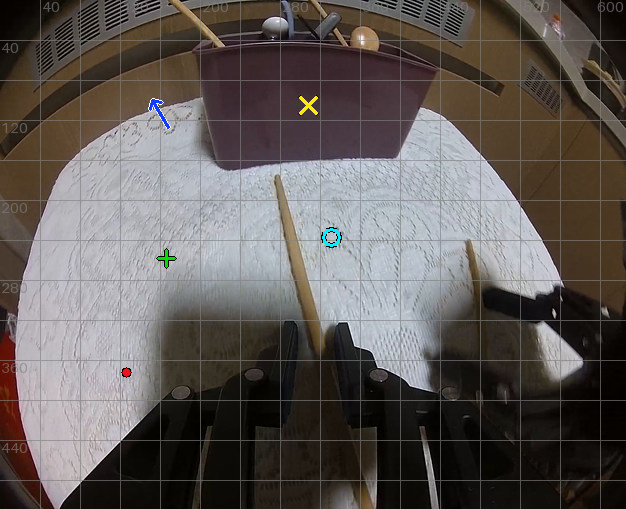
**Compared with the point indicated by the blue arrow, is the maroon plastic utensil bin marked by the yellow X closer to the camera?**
Yes.

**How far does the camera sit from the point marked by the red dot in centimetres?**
9.7

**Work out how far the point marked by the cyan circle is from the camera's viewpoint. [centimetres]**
15.7

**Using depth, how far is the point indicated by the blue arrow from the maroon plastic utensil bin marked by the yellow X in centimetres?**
21.0

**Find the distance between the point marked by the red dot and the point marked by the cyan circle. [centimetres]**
15.6

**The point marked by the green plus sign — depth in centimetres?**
13.4

